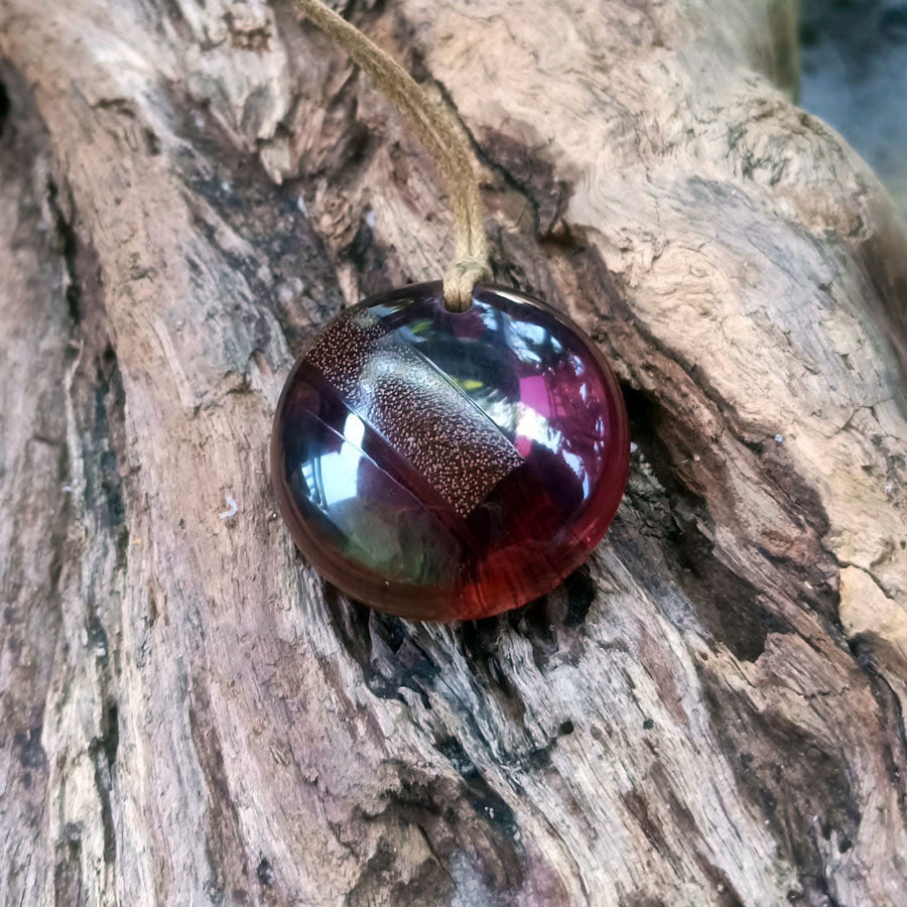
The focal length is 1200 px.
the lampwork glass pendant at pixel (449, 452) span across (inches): 1.4
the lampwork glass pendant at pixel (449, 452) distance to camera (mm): 115
